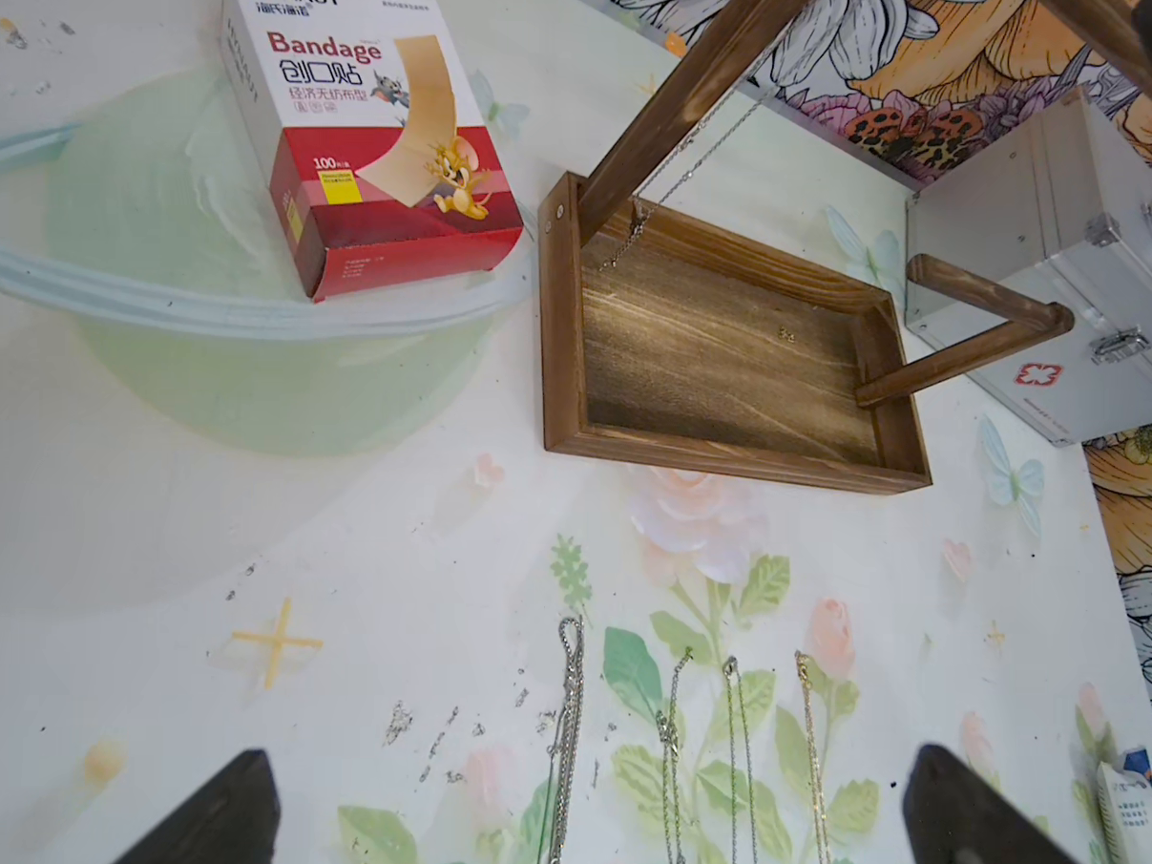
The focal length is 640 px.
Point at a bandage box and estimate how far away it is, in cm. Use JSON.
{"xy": [377, 138], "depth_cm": 30.3}
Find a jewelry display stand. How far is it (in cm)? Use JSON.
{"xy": [716, 356], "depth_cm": 44.2}
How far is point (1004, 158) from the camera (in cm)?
57.4
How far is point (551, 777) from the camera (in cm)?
30.4
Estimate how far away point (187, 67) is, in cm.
31.2
